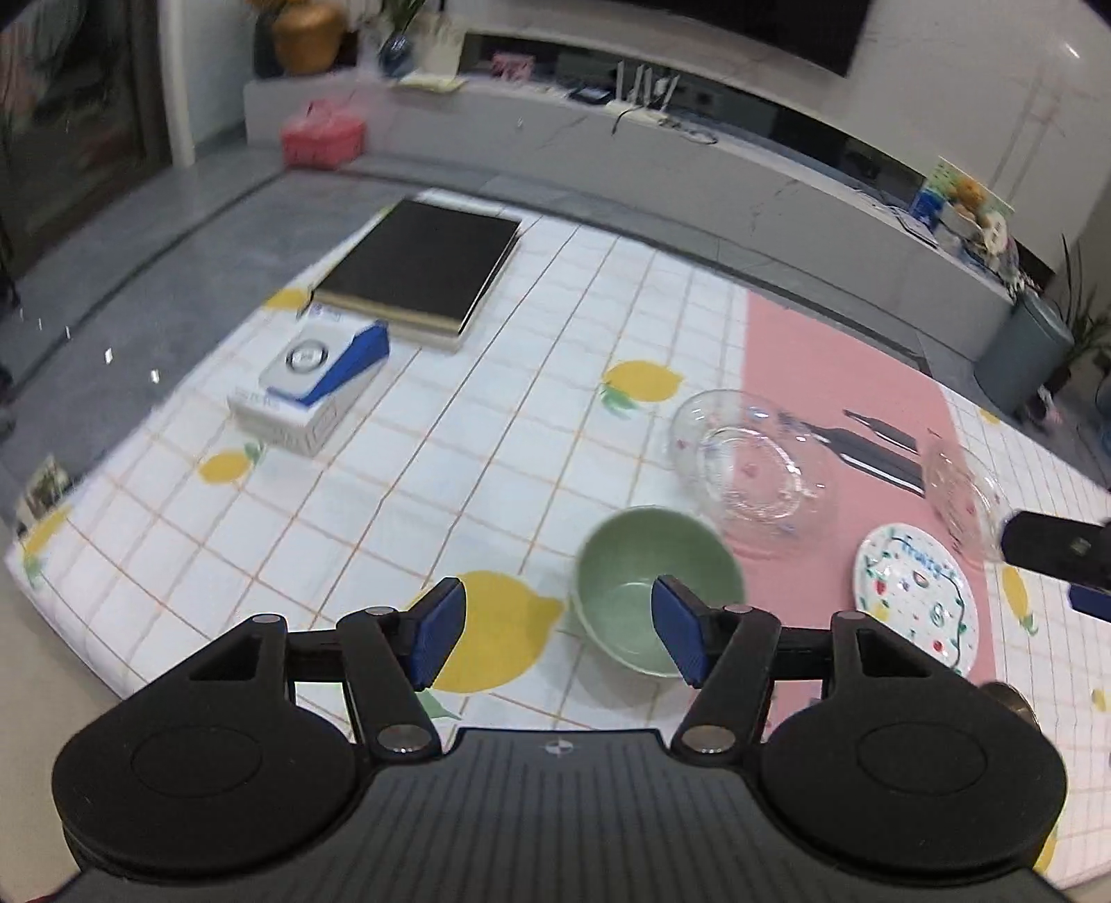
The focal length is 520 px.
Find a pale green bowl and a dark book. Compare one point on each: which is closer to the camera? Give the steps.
Pale green bowl: at (634, 547), depth ≈ 27.7 cm
Dark book: at (422, 271), depth ≈ 41.5 cm
Compare the depths: 27.7 < 41.5
Closer: pale green bowl
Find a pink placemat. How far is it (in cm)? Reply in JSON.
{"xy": [816, 371], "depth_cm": 46.5}
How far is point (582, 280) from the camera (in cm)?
48.3
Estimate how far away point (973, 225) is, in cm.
114.7
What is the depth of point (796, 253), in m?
1.401
